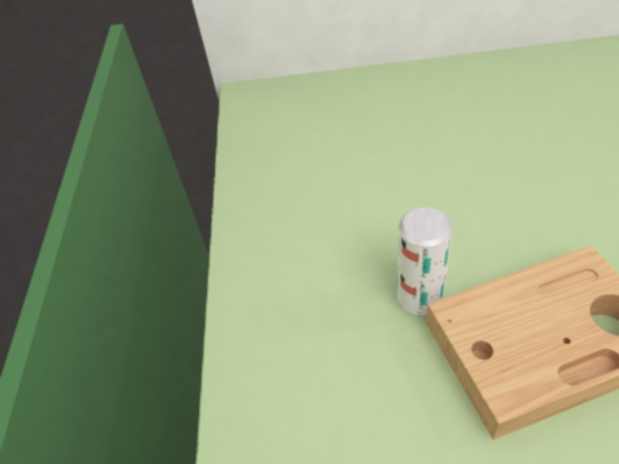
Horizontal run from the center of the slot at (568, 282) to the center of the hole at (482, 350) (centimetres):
13.1
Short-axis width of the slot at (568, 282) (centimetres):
1.8
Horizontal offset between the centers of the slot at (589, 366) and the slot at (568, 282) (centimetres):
10.0
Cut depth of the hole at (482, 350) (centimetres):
2.1
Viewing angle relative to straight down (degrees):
41
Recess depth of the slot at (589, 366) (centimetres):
1.5
